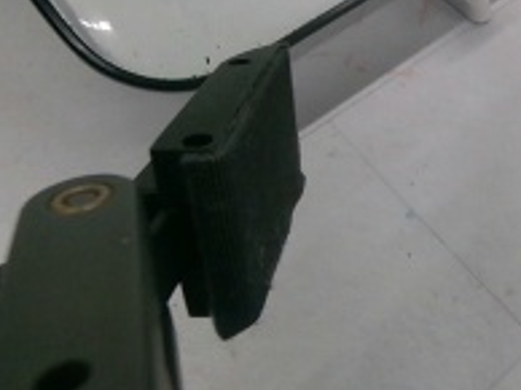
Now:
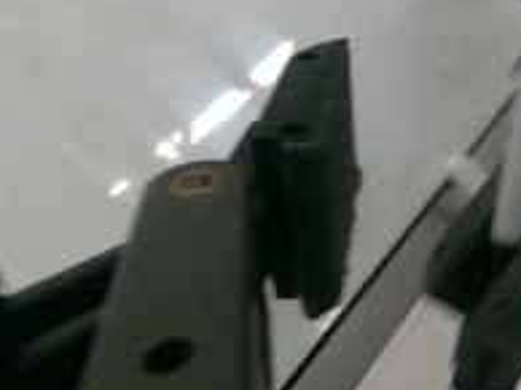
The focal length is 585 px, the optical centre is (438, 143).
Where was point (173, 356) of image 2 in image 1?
on the gripper
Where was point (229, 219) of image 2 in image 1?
on the gripper
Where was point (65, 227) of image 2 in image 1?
out of view
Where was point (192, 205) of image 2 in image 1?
on the gripper
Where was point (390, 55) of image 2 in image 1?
out of view
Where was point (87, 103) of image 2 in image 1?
out of view
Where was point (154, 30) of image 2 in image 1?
out of view
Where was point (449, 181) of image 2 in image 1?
out of view
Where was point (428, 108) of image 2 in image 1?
out of view
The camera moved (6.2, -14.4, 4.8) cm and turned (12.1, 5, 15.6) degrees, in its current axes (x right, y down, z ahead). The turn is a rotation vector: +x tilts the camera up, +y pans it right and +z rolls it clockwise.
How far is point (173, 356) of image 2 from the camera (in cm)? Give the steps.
Match in image 1: it moves with the camera, so can't triangulate
Estimated depth ≈ 5.3 cm
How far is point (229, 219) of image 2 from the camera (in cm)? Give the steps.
Match in image 1: it moves with the camera, so can't triangulate
Estimated depth ≈ 6.9 cm
